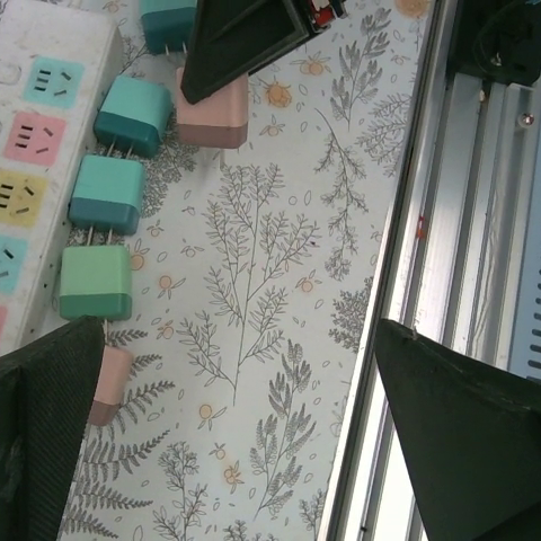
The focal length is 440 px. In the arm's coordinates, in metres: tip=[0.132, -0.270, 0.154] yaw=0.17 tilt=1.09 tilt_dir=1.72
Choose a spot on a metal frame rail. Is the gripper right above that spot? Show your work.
Metal frame rail: pixel (441, 225)
Going straight down, the gripper lands at: (230, 349)
Gap right in the picture ≈ 0.153 m
Gap up in the picture ≈ 0.089 m
Picture right, in the arm's axes = (cos(yaw), sin(yaw)) = (cos(0.17), sin(0.17)) = (0.986, 0.169)
Picture up, in the arm's axes = (-sin(yaw), cos(yaw)) = (-0.169, 0.986)
Move = gap right × picture right + gap up × picture up = 0.153 × (0.986, 0.169) + 0.089 × (-0.169, 0.986) = (0.136, 0.114) m
New position = tip + move = (0.132, -0.270) + (0.136, 0.114) = (0.268, -0.156) m
Length of the move = √(0.136² + 0.114²) = 0.177 m
Lined up (within 0.02 m)? 0.177 ≥ 0.02, so no
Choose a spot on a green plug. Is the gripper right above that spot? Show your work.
Green plug: pixel (94, 283)
Going straight down, the gripper lands at: (230, 349)
Gap right in the picture ≈ -0.084 m
Gap up in the picture ≈ 0.038 m
Picture right, in the arm's axes = (cos(yaw), sin(yaw)) = (cos(0.17), sin(0.17)) = (0.986, 0.169)
Picture up, in the arm's axes = (-sin(yaw), cos(yaw)) = (-0.169, 0.986)
Move = gap right × picture right + gap up × picture up = -0.084 × (0.986, 0.169) + 0.038 × (-0.169, 0.986) = (-0.089, 0.023) m
New position = tip + move = (0.132, -0.270) + (-0.089, 0.023) = (0.043, -0.247) m
Length of the move = √((-0.089)² + 0.023²) = 0.092 m
Lined up (within 0.02 m)? 0.092 ≥ 0.02, so no
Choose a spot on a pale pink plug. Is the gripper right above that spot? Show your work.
Pale pink plug: pixel (111, 384)
Going straight down, the gripper lands at: (230, 349)
Gap right in the picture ≈ -0.070 m
Gap up in the picture ≈ -0.023 m
Picture right, in the arm's axes = (cos(yaw), sin(yaw)) = (cos(0.17), sin(0.17)) = (0.986, 0.169)
Picture up, in the arm's axes = (-sin(yaw), cos(yaw)) = (-0.169, 0.986)
Move = gap right × picture right + gap up × picture up = -0.070 × (0.986, 0.169) + (-0.023) × (-0.169, 0.986) = (-0.065, -0.035) m
New position = tip + move = (0.132, -0.270) + (-0.065, -0.035) = (0.067, -0.305) m
Length of the move = √((-0.065)² + (-0.035)²) = 0.074 m
Lined up (within 0.02 m)? 0.074 ≥ 0.02, so no
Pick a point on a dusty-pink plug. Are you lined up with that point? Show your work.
Dusty-pink plug: pixel (212, 113)
Going straight down, the gripper lands at: (230, 349)
Gap right in the picture ≈ -0.012 m
Gap up in the picture ≈ 0.134 m
Picture right, in the arm's axes = (cos(yaw), sin(yaw)) = (cos(0.17), sin(0.17)) = (0.986, 0.169)
Picture up, in the arm's axes = (-sin(yaw), cos(yaw)) = (-0.169, 0.986)
Move = gap right × picture right + gap up × picture up = -0.012 × (0.986, 0.169) + 0.134 × (-0.169, 0.986) = (-0.034, 0.130) m
New position = tip + move = (0.132, -0.270) + (-0.034, 0.130) = (0.098, -0.140) m
Length of the move = √((-0.034)² + 0.130²) = 0.134 m
Lined up (within 0.02 m)? 0.134 ≥ 0.02, so no
